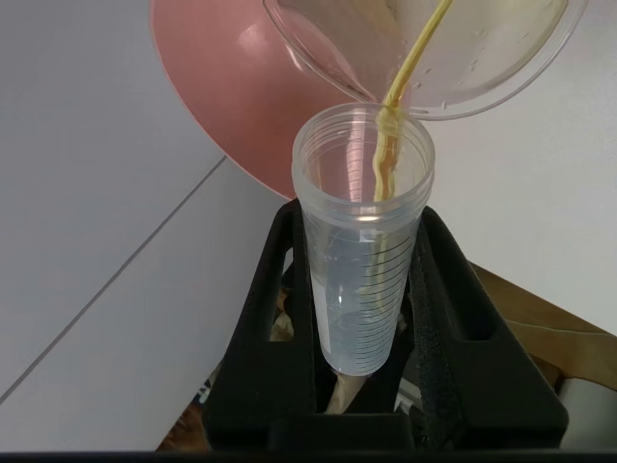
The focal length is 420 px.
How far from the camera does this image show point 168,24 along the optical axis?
0.725 feet

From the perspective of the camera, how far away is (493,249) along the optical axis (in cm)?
33.2

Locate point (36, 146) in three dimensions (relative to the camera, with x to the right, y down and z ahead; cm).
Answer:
(-17.2, -5.4, 26.7)

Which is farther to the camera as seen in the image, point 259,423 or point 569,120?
point 569,120

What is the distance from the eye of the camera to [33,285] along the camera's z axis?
1.021 feet

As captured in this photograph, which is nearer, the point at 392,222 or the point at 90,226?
the point at 392,222

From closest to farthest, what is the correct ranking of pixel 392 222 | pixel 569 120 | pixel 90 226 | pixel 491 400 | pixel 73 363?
pixel 491 400 < pixel 392 222 < pixel 569 120 < pixel 90 226 < pixel 73 363

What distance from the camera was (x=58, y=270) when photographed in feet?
1.062

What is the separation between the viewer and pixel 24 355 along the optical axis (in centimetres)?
33.0

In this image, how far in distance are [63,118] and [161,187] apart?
0.115 metres

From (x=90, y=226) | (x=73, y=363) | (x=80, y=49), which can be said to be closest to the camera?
(x=80, y=49)

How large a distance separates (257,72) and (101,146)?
5.15 inches

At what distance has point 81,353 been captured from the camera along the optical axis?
1.244ft

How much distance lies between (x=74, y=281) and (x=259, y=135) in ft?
0.652

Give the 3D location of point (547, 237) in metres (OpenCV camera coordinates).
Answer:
(0.166, 0.004, 0.282)

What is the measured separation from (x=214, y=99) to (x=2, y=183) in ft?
0.458

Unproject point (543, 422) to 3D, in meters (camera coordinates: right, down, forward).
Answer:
(0.036, 0.029, 0.061)

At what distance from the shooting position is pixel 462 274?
0.093 m

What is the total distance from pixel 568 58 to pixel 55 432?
487 millimetres

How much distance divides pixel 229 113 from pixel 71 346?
25.2 centimetres

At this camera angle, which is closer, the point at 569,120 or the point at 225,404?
the point at 225,404

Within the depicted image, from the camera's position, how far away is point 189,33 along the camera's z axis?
235 mm

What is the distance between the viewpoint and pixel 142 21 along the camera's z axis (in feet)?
0.943
